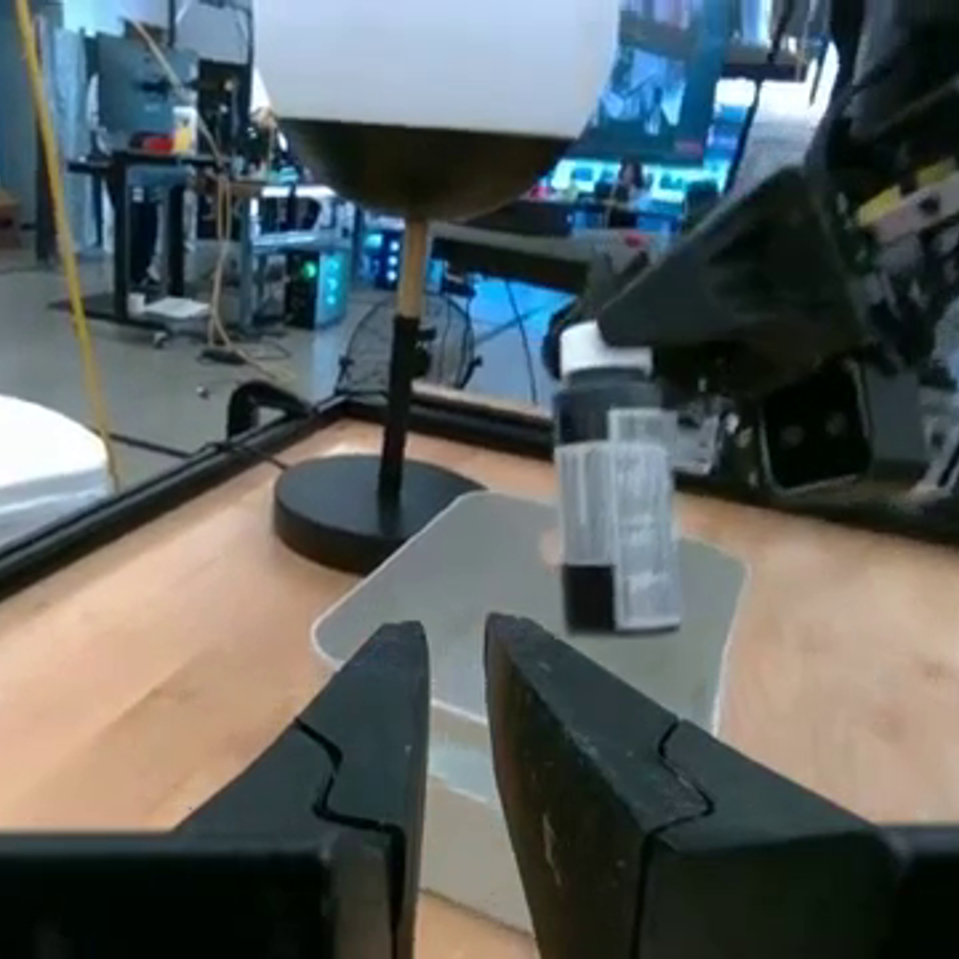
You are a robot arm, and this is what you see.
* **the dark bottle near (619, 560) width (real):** 1.3 inches
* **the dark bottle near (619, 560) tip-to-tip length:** 3.4 inches
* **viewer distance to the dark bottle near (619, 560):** 9.8 inches
